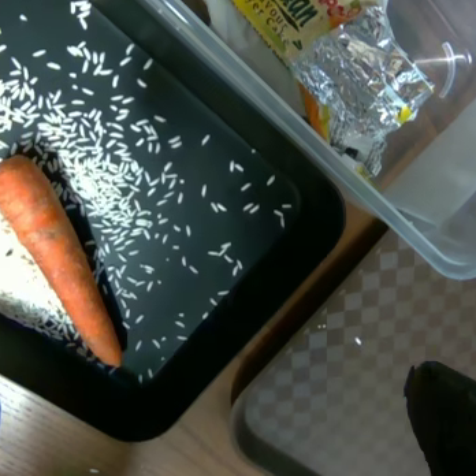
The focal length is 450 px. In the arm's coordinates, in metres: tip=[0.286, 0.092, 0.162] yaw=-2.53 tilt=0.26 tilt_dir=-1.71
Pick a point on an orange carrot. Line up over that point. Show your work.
Orange carrot: at (23, 194)
Where the gripper would land: (145, 211)
Offset right in the picture ≈ -0.061 m
Offset up in the picture ≈ 0.016 m
Picture right, in the arm's axes = (cos(yaw), sin(yaw)) = (cos(-2.53), sin(-2.53)) = (-0.819, -0.574)
Picture up, in the arm's axes = (-sin(yaw), cos(yaw)) = (0.574, -0.819)
Move = offset right × picture right + offset up × picture up = -0.061 × (-0.819, -0.574) + 0.016 × (0.574, -0.819) = (0.059, 0.022) m
New position = tip + move = (0.286, 0.092) + (0.059, 0.022) = (0.345, 0.114) m
Distance to move = √(0.059² + 0.022²) = 0.063 m
Lined up already (within 0.02 m)? 0.063 ≥ 0.02, so no
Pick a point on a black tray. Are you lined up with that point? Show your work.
Black tray: at (130, 409)
Where the gripper would land: (145, 211)
Offset right in the picture ≈ -0.013 m
Offset up in the picture ≈ -0.128 m
Picture right, in the arm's axes = (cos(yaw), sin(yaw)) = (cos(-2.53), sin(-2.53)) = (-0.819, -0.574)
Picture up, in the arm's axes = (-sin(yaw), cos(yaw)) = (0.574, -0.819)
Move = offset right × picture right + offset up × picture up = -0.013 × (-0.819, -0.574) + (-0.128) × (0.574, -0.819) = (-0.063, 0.112) m
New position = tip + move = (0.286, 0.092) + (-0.063, 0.112) = (0.223, 0.204) m
Distance to move = √((-0.063)² + 0.112²) = 0.129 m
Lined up (within 0.02 m)? 0.129 ≥ 0.02, so no
